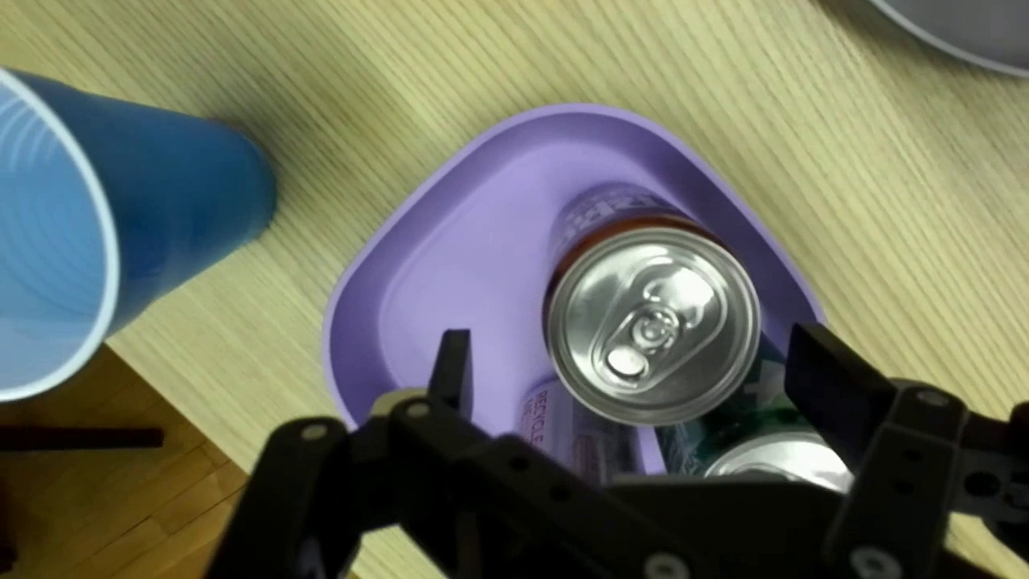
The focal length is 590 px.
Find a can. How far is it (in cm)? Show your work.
Pixel: (652, 310)
Endpoints: (546, 294), (759, 319)
Size in pixels = sqrt((759 - 546)^2 + (319 - 294)^2) = 214 px
Physical size: about 5.4 cm
Depth = focal length * physical size / size in pixels = 590 * 5.4 / 214 = 14.9 cm
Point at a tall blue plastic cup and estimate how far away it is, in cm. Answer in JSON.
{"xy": [137, 186], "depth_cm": 15.7}
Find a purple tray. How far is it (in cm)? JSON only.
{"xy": [448, 270], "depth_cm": 26.1}
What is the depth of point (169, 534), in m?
1.233
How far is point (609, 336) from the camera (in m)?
0.153
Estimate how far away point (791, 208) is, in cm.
24.5
